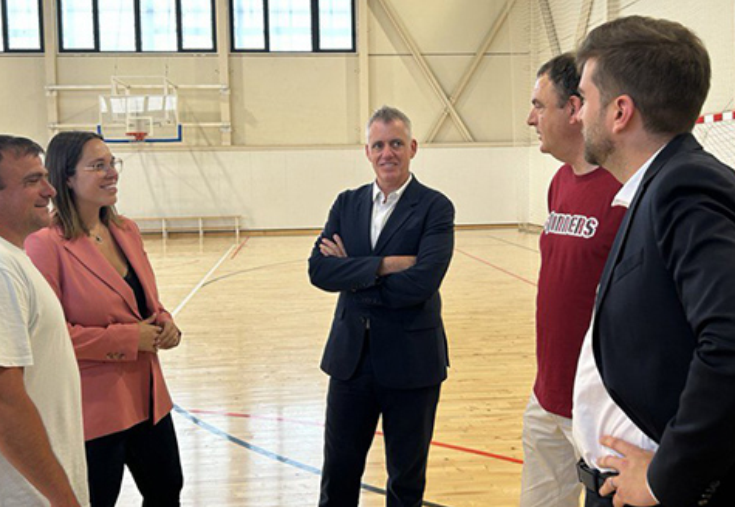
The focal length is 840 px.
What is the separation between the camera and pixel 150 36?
19.3 m

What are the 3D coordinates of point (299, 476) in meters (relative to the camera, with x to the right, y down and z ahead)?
(-0.36, 1.19, 4.44)

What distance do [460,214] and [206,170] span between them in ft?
19.9

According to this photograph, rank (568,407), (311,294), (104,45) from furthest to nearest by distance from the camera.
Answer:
(104,45) > (311,294) > (568,407)

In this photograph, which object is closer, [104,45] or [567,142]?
[567,142]

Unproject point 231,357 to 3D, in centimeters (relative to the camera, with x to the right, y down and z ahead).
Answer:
(-119, 92, 731)

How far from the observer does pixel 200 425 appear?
533 centimetres

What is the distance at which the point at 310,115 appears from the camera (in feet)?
65.0

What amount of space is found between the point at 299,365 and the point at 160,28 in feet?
47.1

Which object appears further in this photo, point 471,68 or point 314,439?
point 471,68

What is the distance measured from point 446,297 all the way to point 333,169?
397 inches

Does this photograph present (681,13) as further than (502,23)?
No

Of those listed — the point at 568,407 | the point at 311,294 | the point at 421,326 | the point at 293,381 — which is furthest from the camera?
the point at 311,294

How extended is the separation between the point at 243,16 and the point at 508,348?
1422cm

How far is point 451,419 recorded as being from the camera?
5.40m

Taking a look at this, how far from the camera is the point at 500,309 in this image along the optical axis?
31.0 ft

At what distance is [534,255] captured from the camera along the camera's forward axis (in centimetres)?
1461

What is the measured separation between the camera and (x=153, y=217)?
63.9ft

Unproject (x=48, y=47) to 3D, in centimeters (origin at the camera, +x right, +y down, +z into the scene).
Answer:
(-713, -461, 1880)

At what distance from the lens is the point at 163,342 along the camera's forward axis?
2919 millimetres

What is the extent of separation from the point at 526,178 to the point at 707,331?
61.5ft

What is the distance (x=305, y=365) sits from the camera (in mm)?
6985

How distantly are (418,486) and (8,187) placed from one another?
1.80 meters
